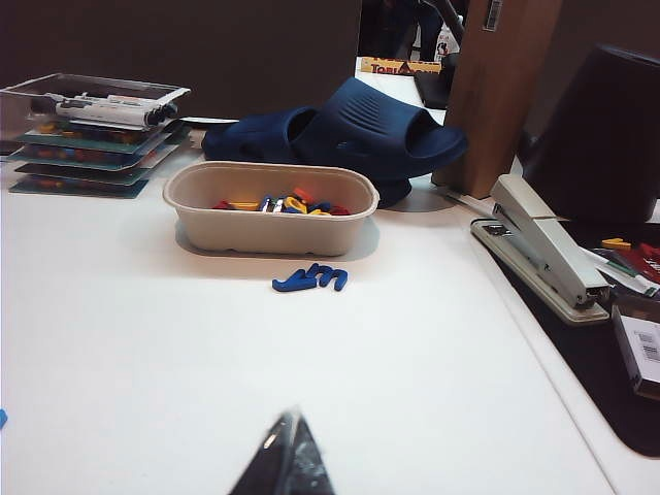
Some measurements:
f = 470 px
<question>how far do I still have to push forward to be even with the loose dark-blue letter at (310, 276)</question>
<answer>10.0 inches more.</answer>
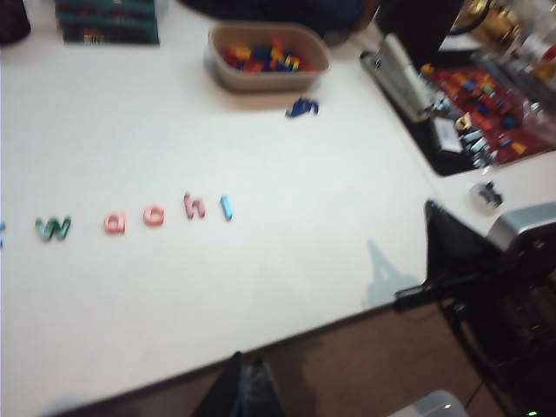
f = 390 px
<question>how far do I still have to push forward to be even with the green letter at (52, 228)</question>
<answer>11.0 inches more.</answer>
